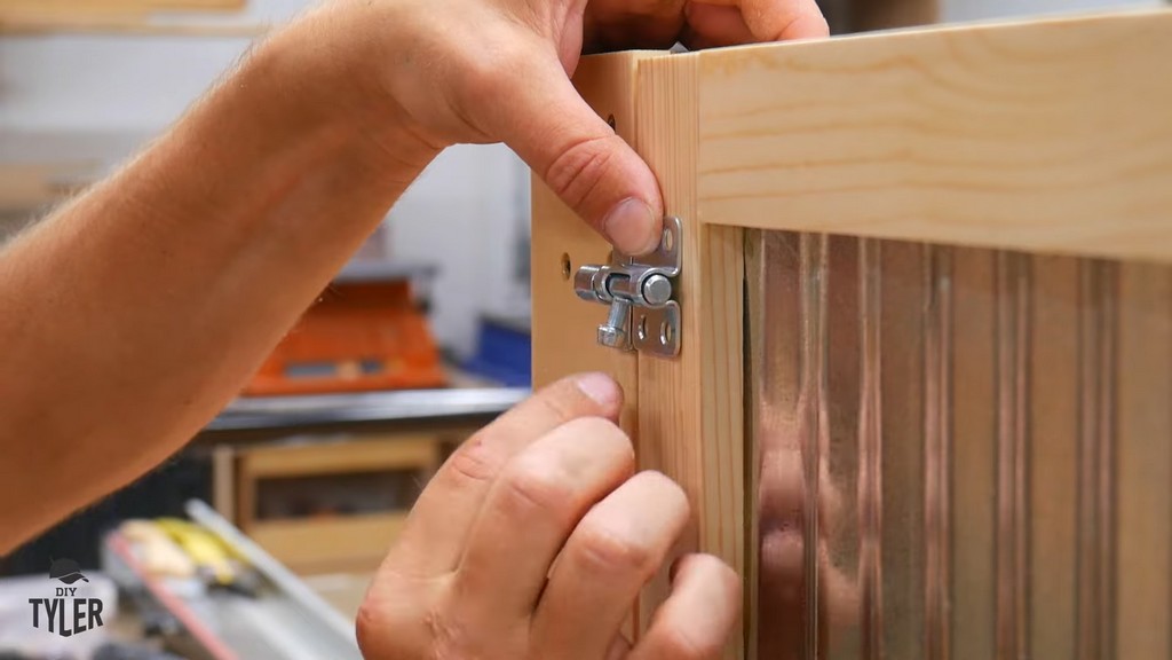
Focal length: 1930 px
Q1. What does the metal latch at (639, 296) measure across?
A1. 1.6in

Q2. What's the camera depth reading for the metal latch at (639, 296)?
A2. 22.1in

